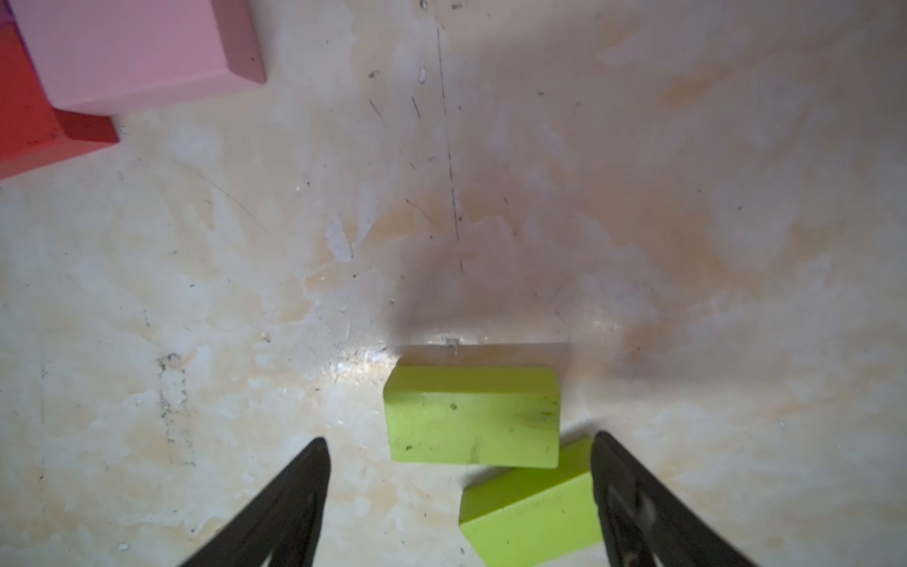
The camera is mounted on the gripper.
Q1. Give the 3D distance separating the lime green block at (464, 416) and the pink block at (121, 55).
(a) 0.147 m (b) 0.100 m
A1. a

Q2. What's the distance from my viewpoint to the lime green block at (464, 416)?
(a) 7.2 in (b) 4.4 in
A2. b

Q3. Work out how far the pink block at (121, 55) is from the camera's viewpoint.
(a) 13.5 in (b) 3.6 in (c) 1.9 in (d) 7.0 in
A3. b

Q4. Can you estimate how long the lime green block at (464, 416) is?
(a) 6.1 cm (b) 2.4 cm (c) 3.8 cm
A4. a

